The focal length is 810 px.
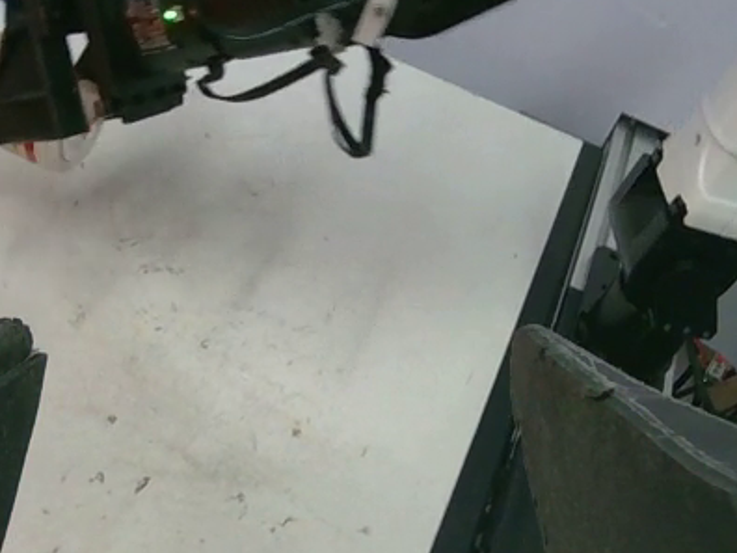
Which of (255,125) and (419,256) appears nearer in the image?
(419,256)

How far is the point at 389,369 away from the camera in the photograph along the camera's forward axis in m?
0.537

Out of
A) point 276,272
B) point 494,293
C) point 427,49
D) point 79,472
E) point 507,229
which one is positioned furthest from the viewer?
point 427,49

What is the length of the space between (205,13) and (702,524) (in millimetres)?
349

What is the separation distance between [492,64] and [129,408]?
1.751 feet

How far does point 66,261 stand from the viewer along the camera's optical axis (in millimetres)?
523

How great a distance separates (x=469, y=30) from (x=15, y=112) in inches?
20.20

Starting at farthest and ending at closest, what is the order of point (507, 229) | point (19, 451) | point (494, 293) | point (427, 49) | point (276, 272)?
point (427, 49) → point (507, 229) → point (494, 293) → point (276, 272) → point (19, 451)

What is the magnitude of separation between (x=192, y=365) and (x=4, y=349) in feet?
1.232

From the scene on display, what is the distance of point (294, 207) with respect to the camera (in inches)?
24.25

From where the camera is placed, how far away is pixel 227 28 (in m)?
0.379

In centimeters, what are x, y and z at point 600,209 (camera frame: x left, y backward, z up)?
(-19.8, -71.4, 5.8)

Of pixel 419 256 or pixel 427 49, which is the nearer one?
pixel 419 256

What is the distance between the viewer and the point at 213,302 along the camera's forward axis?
0.534m

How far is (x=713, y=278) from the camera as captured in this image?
0.490m

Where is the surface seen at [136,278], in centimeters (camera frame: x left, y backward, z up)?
(15.6, -52.9, -0.1)

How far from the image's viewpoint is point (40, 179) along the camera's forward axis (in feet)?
1.857

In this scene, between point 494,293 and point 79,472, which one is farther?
point 494,293

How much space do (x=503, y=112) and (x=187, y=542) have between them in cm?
51.6

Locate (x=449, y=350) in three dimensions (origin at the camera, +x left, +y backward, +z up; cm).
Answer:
(-5.4, -56.2, -5.1)

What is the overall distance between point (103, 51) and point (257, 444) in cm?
23.7

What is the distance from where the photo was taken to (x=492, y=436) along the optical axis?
0.523 m

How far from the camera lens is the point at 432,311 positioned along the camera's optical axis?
583 millimetres
